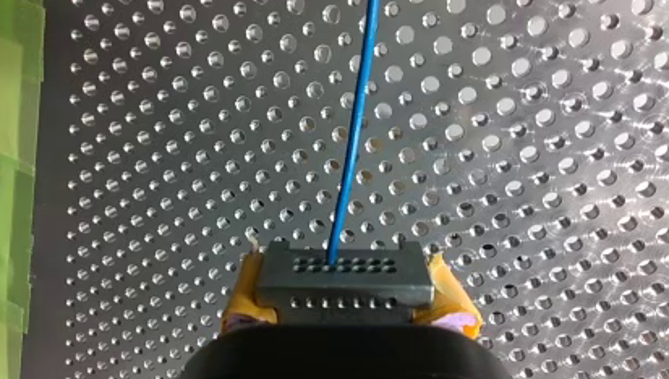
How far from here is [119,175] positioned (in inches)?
12.75

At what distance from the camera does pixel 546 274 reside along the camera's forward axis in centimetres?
27.7

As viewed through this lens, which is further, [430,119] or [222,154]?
[222,154]

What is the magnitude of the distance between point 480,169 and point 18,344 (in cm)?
39.5

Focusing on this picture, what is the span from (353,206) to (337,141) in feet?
0.13

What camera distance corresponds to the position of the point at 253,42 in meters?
0.27

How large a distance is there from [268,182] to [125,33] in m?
0.12

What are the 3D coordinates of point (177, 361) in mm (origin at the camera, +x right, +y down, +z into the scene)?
(-119, 131, 368)

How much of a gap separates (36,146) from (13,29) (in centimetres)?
7.5

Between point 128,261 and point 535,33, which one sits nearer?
point 535,33

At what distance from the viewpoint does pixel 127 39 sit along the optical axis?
0.29 meters

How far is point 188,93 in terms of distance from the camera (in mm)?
292

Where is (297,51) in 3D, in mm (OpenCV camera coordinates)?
(-20, -76, 269)

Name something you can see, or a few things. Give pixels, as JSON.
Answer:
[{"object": "dark grey connector", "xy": [345, 271]}, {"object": "blue cable", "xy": [353, 132]}]

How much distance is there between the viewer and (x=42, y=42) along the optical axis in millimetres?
304

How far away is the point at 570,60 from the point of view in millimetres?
239

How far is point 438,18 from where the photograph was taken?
0.810 feet

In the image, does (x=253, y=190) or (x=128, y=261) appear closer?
(x=253, y=190)
